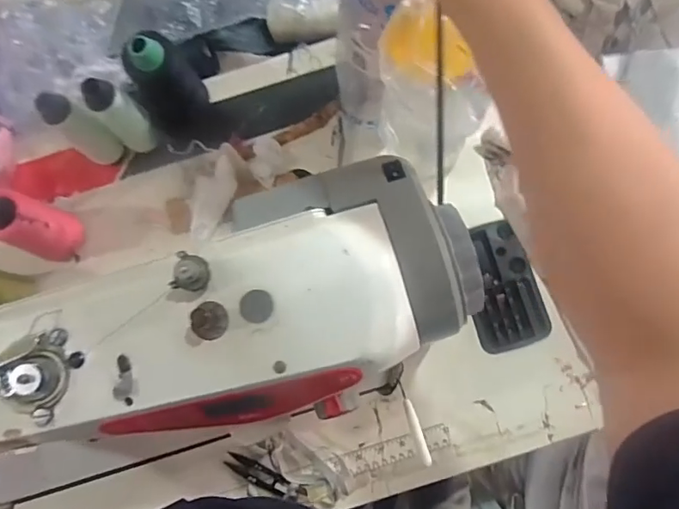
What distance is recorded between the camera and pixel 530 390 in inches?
20.85

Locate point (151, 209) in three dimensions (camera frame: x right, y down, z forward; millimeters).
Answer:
(-219, -50, 631)

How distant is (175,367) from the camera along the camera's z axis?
0.364m

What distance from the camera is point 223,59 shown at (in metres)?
0.682

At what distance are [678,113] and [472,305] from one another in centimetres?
28.1

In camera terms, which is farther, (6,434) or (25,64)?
(25,64)

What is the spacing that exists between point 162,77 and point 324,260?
12.87 inches

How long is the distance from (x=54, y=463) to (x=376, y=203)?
0.456 meters

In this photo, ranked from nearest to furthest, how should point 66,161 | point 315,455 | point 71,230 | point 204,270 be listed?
point 204,270, point 315,455, point 71,230, point 66,161

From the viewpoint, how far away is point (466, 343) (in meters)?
0.550

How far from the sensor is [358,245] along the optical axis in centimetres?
36.9

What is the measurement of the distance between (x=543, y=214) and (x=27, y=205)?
525mm

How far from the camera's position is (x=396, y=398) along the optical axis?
54.7 centimetres

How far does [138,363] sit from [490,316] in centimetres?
36.6

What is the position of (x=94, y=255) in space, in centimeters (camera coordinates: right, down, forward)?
(-28.3, 0.5, 62.1)

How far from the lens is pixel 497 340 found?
0.551 meters

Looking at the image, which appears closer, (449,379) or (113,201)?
(449,379)

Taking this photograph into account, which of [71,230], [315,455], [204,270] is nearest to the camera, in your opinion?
[204,270]

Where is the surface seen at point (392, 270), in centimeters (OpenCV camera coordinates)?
(3.9, 1.3, 36.3)

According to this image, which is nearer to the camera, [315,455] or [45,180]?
[315,455]

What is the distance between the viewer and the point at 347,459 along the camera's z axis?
54.1 centimetres

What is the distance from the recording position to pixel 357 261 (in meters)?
0.364

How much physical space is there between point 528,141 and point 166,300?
10.41 inches
